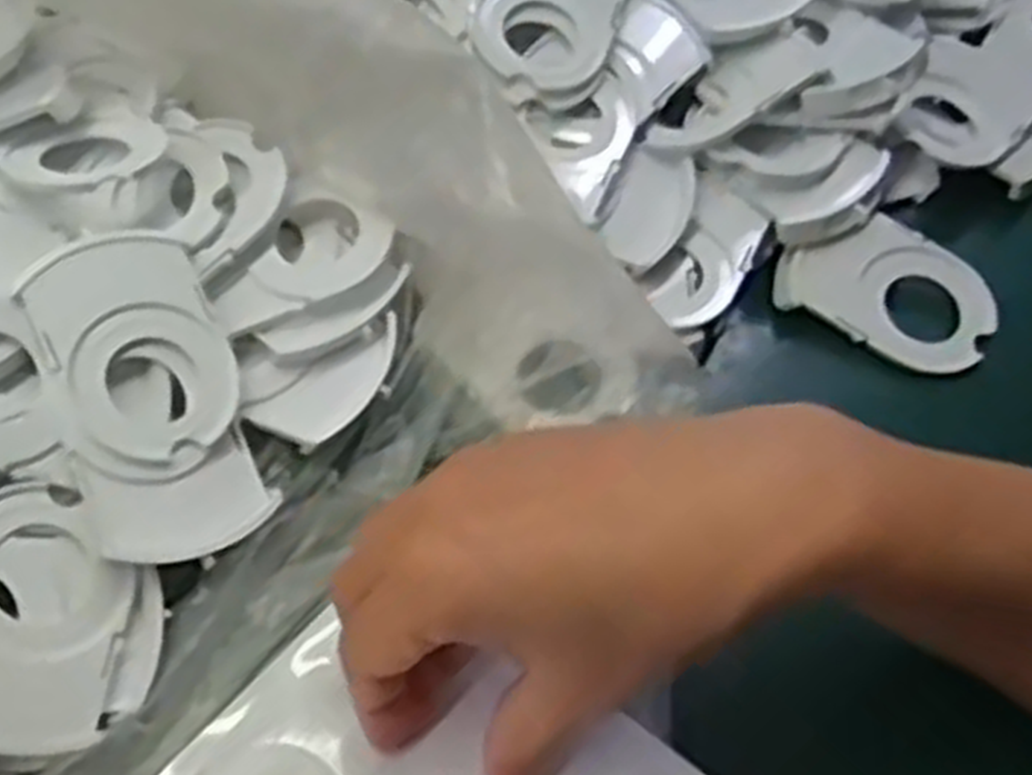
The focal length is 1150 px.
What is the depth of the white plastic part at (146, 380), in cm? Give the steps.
Endpoints: (96, 236), (197, 559)
Real size ≈ 10.6 cm
Apparent size = sqrt((197 - 96)^2 + (559 - 236)^2) = 338 px
Depth = focal length * real size / apparent size = 1150 * 10.6 / 338 = 36.1 cm
